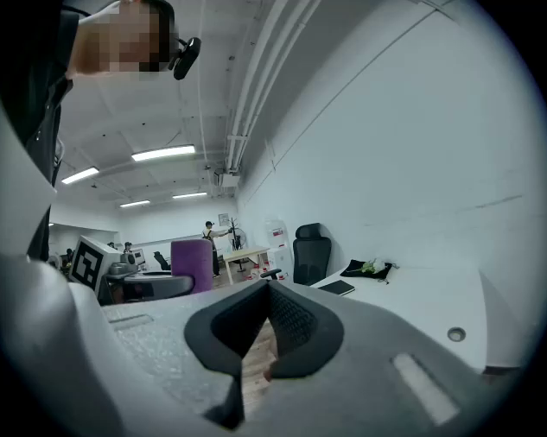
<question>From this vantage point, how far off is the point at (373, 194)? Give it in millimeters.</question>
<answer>Somewhere near 776 mm.</answer>
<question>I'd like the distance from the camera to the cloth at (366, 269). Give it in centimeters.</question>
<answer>About 72.5 cm.</answer>
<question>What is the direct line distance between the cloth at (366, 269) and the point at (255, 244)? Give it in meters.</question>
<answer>~3.360 m</answer>
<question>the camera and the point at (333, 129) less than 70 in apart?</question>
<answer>yes</answer>
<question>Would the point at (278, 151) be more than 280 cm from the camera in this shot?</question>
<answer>no</answer>
